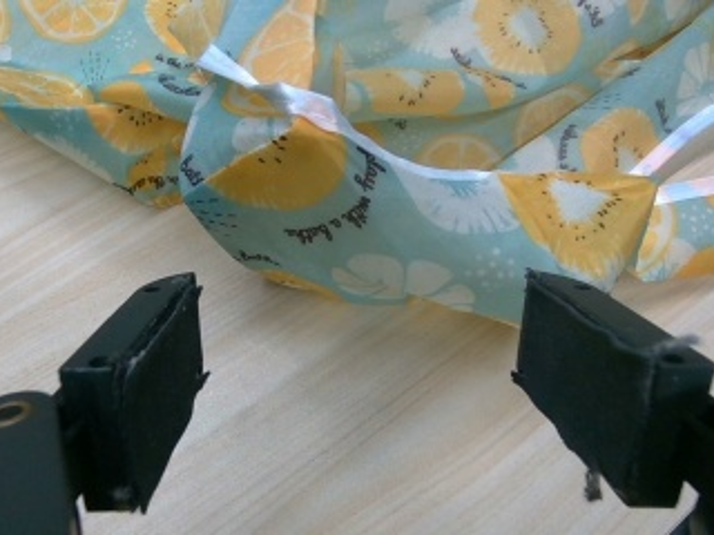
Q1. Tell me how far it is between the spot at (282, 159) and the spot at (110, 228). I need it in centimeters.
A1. 12.4 centimetres

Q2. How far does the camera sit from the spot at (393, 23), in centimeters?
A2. 18.1 centimetres

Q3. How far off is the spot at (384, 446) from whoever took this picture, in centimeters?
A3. 16.3 centimetres

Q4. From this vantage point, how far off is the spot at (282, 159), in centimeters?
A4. 10.8 centimetres

